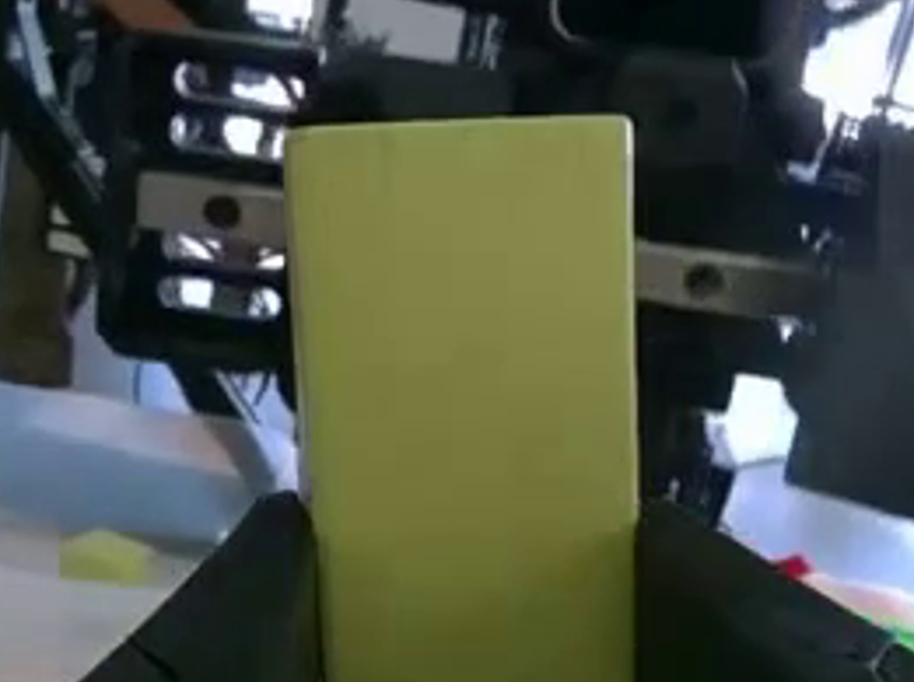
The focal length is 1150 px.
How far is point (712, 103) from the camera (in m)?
0.188
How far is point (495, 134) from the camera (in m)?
0.096
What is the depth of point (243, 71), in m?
0.196
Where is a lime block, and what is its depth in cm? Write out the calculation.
Position in the image: (467, 452)
Edges: (305, 469), (634, 461)
Size in pixels = √((634 − 305)² + (469 − 461)²) = 329 px
True size ≈ 2.8 cm
Distance from the camera = focal length × true size ÷ size in pixels = 1150 × 2.8 ÷ 329 = 9.8 cm
